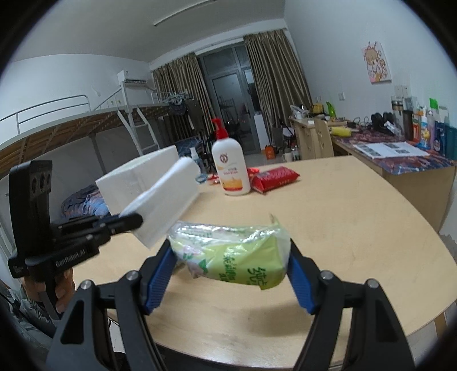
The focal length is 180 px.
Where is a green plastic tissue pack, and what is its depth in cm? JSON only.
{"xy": [234, 256], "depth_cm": 8.7}
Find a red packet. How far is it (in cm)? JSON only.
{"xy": [273, 178], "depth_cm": 42.0}
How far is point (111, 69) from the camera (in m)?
2.181
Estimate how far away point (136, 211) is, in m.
0.180
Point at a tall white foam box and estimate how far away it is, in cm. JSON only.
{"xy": [142, 166], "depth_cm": 32.5}
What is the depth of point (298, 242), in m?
0.248
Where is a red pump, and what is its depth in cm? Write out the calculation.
Pixel: (229, 168)
Opposite edges: (217, 118), (239, 195)
Apparent size = √((239 - 217)² + (195 - 118)²) = 80 px
True size ≈ 19.7 cm
Depth = focal length · true size / apparent size = 180 · 19.7 / 80 = 44.3 cm
